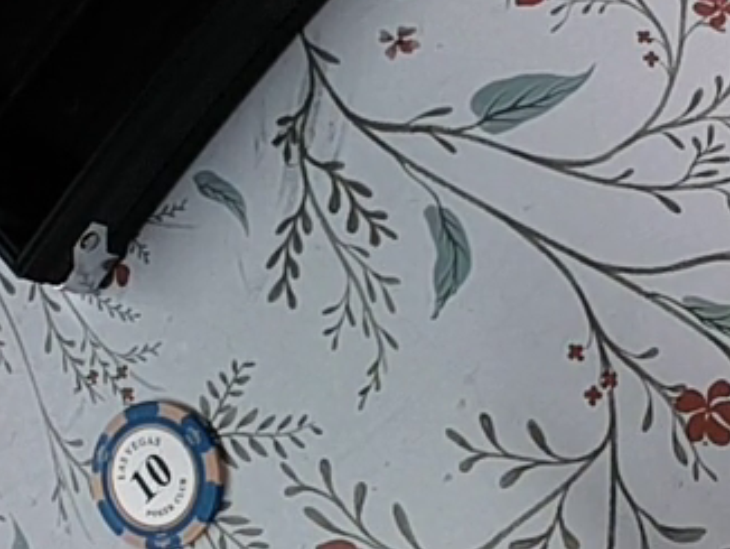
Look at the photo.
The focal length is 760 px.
* **pixel 549,489 compared to pixel 361,153, nearer:** Pixel 549,489.
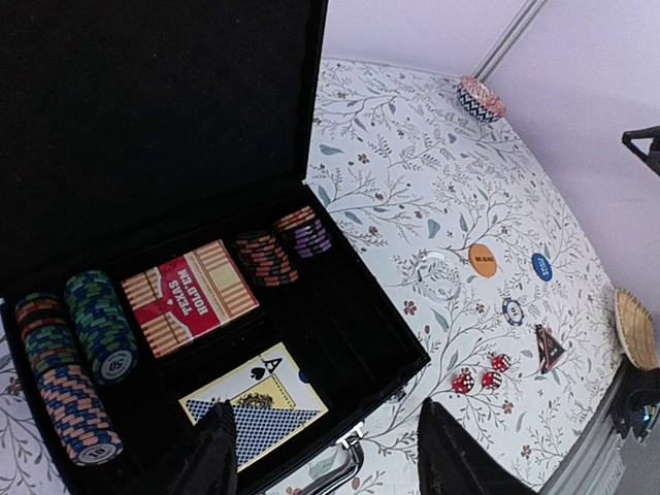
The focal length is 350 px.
* **pixel 230,465 compared to pixel 192,298, nearer:** Pixel 230,465.
